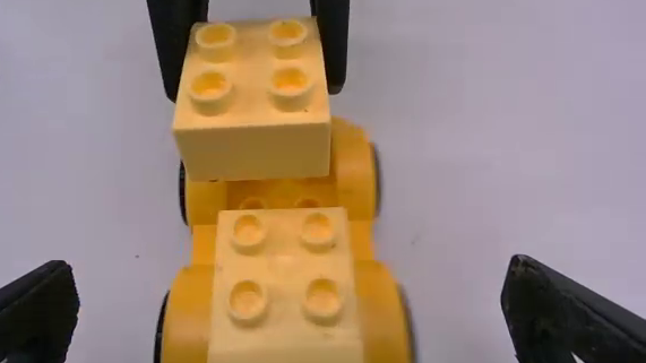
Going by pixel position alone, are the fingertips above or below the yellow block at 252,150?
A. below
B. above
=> A.
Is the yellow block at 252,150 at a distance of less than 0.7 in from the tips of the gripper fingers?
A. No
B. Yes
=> A.
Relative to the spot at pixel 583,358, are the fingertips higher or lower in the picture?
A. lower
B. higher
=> B.
